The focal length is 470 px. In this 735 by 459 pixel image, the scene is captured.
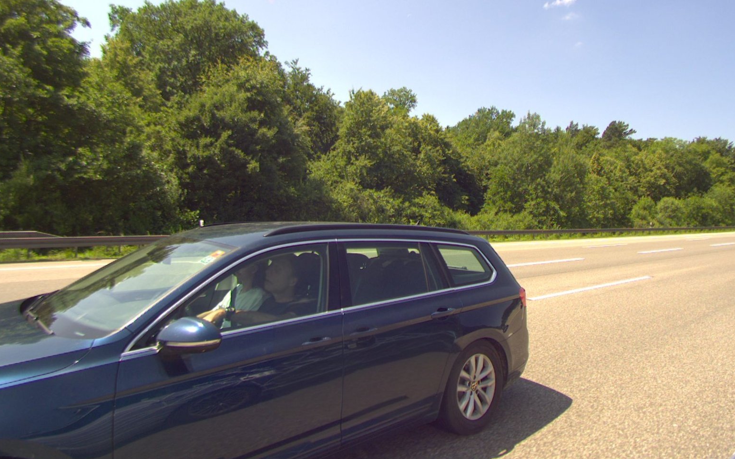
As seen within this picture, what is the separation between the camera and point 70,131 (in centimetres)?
2462

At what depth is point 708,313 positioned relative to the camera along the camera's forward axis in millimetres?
7600

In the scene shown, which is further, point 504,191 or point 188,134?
point 504,191

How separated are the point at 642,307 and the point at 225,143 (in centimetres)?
2062

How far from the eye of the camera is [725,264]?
53.2ft

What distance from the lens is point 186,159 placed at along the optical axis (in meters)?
23.6

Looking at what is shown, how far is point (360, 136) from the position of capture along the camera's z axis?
35.5 metres

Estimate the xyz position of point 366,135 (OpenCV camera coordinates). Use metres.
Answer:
(-0.05, -6.50, 33.69)

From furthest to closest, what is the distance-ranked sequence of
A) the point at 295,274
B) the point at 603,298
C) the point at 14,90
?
the point at 14,90 → the point at 603,298 → the point at 295,274

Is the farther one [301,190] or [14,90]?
[301,190]

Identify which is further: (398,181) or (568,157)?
(568,157)

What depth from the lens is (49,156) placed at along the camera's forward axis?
2002 centimetres

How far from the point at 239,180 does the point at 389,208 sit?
11.1m

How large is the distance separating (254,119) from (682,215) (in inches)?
2713

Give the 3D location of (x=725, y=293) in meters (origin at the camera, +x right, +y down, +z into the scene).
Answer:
(7.37, 1.26, 9.73)

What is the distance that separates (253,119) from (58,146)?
9.30m

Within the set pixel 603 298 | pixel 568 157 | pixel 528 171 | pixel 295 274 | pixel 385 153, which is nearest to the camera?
pixel 295 274

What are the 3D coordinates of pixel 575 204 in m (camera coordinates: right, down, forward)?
(21.27, -2.49, 48.33)

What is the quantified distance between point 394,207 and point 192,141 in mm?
14592

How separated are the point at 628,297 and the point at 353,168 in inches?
986

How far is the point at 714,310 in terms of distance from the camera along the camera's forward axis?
7.85m

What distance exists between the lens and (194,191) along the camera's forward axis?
24.7 m

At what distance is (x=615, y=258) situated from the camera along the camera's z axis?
1824 centimetres
